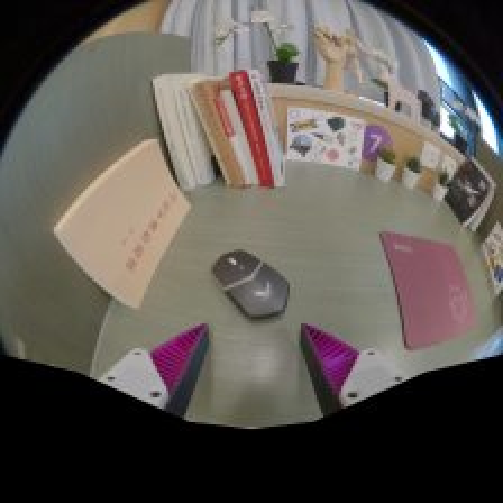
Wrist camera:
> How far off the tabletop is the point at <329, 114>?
14.0 cm
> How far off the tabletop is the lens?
21.6 cm
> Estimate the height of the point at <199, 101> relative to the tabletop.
19.2 cm
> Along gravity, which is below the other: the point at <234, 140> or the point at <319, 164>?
the point at <319, 164>
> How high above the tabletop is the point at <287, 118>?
11.5 cm
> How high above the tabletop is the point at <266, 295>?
2.6 cm
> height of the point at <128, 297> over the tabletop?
1.8 cm
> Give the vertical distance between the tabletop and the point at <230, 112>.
16.0 cm
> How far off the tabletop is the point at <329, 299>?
0.0 cm
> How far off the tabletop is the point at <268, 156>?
7.3 cm
